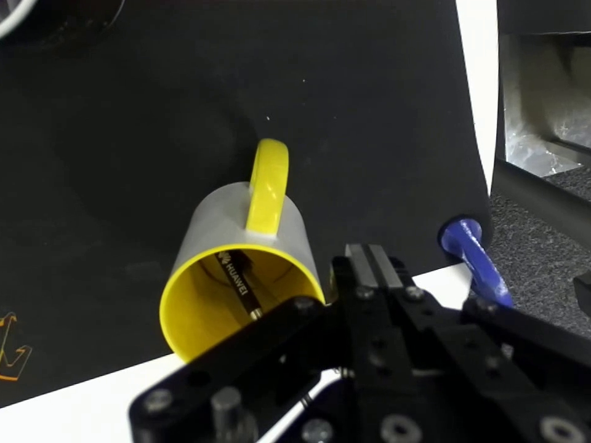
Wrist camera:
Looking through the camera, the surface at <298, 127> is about 285 mm away.
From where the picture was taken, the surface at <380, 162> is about 297 mm away.
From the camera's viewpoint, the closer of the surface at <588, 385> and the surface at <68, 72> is the surface at <588, 385>.
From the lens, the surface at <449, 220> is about 316 mm away.
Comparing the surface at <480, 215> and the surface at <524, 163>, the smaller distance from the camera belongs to the surface at <480, 215>.
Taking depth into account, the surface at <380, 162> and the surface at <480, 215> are 84 mm apart.
